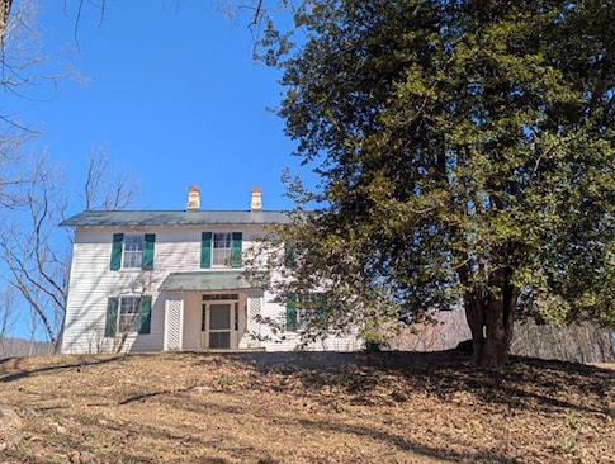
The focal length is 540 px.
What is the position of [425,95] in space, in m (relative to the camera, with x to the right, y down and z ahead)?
(1.57, -1.81, 7.05)

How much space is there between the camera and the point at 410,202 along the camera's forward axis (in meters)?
6.72

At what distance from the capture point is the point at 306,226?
8.45 meters

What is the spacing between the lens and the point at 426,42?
760 cm

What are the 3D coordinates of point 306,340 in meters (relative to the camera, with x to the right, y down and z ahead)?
(-0.02, 1.72, 8.74)

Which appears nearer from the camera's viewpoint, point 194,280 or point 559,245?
point 559,245

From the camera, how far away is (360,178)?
813 centimetres

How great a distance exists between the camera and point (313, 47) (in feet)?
29.7

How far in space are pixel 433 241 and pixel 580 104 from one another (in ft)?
8.77

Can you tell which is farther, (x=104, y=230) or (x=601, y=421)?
(x=104, y=230)

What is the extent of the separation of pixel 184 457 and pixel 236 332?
14.0 metres

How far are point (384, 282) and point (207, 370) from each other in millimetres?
3806

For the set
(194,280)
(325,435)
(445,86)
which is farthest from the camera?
(194,280)

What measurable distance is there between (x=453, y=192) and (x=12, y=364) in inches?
365

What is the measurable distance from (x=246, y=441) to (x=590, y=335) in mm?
23813

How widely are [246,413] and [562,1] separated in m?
6.99

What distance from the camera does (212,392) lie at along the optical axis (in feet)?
26.9

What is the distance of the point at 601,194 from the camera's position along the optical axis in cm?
645

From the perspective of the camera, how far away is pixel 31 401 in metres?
7.06

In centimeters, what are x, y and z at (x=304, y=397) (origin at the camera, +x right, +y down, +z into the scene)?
(-3, 237, 791)

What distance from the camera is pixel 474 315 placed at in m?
8.98

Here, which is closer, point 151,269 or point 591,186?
point 591,186

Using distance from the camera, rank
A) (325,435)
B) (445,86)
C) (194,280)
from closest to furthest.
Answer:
(325,435)
(445,86)
(194,280)
